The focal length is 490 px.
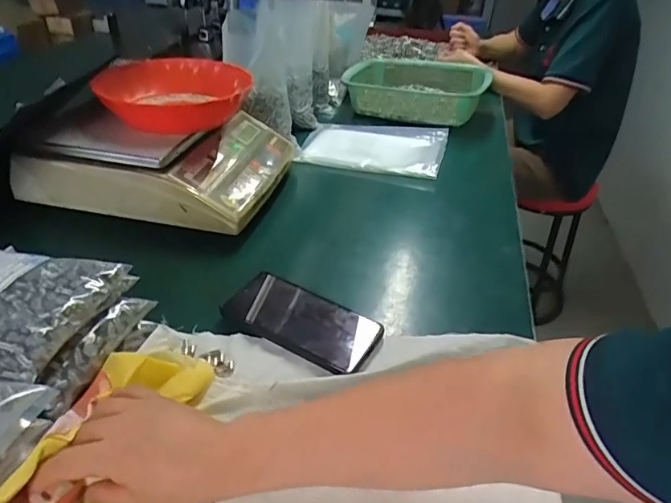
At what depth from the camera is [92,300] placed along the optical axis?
1.372 feet

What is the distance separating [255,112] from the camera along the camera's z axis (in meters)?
0.842

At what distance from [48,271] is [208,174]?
0.927ft

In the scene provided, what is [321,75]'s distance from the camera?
3.272 feet

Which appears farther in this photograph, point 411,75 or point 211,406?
point 411,75

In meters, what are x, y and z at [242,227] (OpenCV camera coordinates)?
(-0.120, -0.030, 0.634)

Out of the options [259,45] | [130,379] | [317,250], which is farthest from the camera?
[259,45]

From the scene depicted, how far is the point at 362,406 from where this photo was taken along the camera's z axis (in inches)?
12.88

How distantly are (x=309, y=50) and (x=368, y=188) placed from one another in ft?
1.101

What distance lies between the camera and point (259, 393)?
429mm

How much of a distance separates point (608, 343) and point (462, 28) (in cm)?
113.2

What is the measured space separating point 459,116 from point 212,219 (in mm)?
564

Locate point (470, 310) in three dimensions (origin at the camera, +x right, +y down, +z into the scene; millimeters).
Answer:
(151, 66, 543)

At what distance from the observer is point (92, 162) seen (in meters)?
0.626

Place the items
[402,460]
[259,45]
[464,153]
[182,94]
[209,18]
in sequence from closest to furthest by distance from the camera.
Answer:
[402,460] → [182,94] → [259,45] → [464,153] → [209,18]

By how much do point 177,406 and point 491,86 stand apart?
0.942 meters

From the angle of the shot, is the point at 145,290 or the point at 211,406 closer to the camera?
the point at 211,406

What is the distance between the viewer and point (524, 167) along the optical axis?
1.303 metres

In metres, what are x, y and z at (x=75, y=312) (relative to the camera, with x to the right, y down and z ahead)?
(-0.212, 0.050, 0.401)

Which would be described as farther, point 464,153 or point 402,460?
point 464,153

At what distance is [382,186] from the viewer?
820mm

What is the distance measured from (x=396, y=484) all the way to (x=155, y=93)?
665 millimetres

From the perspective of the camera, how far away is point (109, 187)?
63.6 cm
